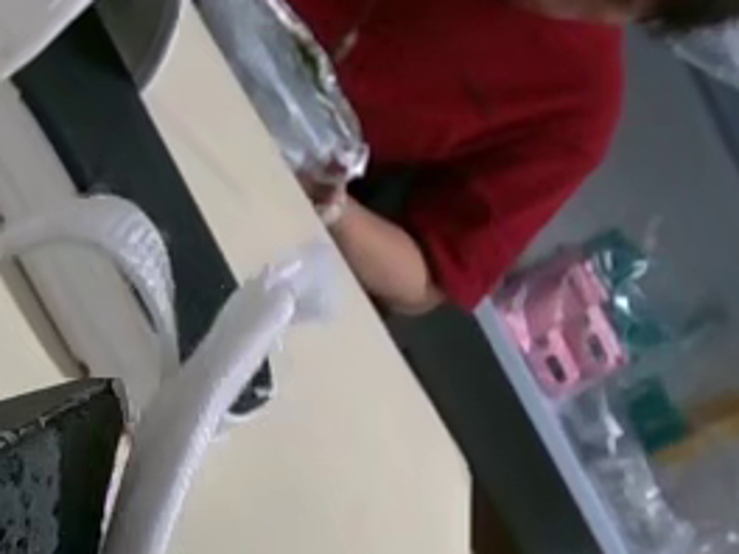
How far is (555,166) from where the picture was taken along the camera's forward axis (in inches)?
43.49

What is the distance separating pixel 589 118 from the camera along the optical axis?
3.558 feet

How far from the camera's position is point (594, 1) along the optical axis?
94.5cm

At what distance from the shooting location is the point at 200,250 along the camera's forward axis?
340mm

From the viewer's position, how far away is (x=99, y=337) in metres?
0.289

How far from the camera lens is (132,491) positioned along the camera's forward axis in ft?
0.281

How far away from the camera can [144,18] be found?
33.8 cm

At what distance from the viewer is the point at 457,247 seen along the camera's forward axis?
1129 millimetres

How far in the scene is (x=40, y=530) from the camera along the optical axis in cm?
7.8
